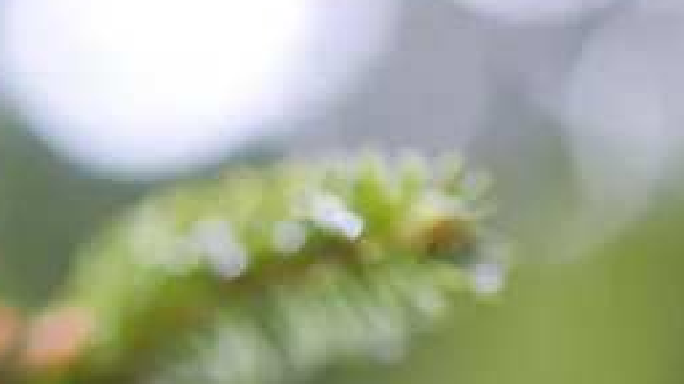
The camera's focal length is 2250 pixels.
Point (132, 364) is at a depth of 29.9cm.
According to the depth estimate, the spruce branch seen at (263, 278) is 28.2cm from the camera.
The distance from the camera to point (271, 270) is 27.9cm.
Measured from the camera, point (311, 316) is 28.1cm away.
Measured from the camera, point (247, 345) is 29.0cm away.
